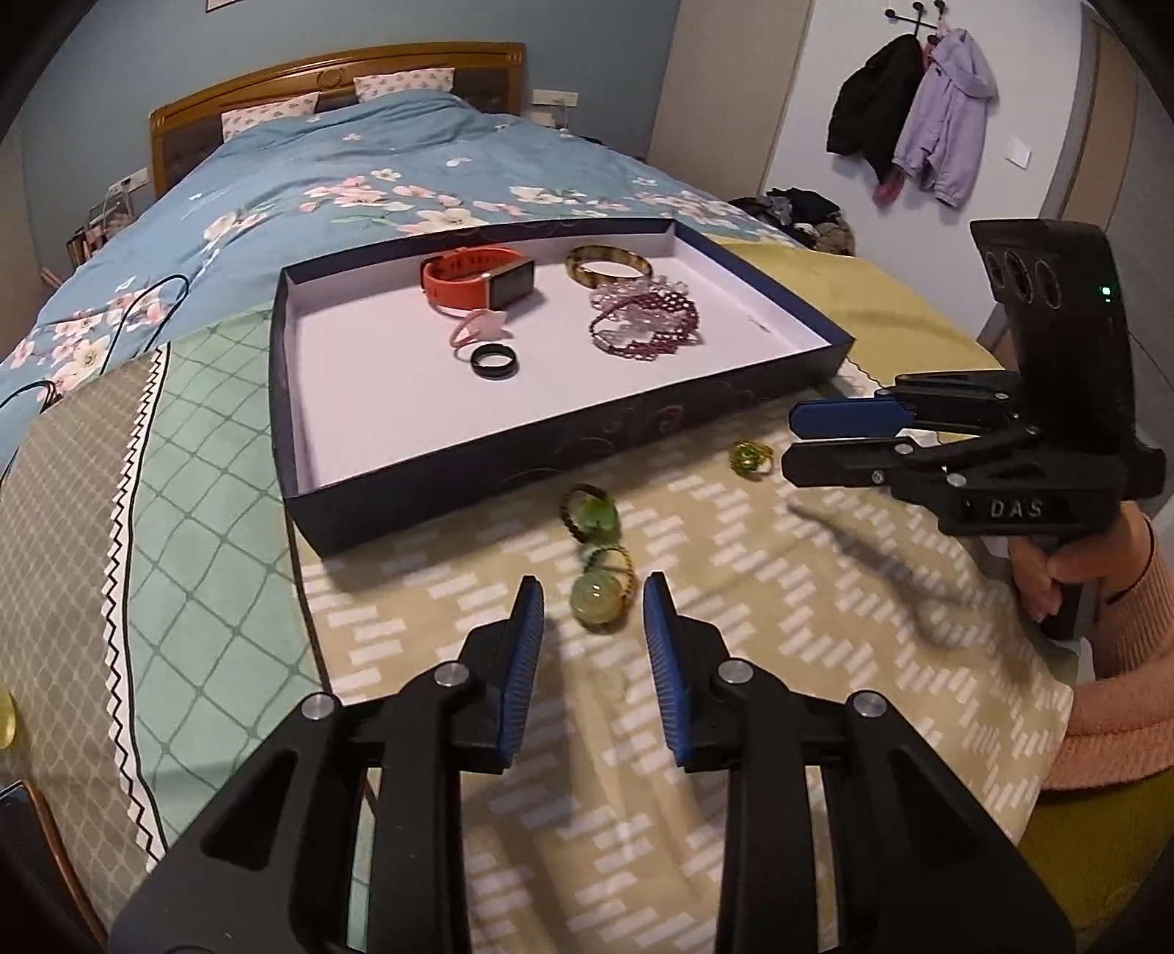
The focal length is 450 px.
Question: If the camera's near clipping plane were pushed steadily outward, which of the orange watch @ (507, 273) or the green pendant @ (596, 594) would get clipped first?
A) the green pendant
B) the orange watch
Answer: A) the green pendant

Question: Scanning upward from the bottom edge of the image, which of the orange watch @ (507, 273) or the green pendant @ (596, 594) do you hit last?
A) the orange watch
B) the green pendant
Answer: A) the orange watch

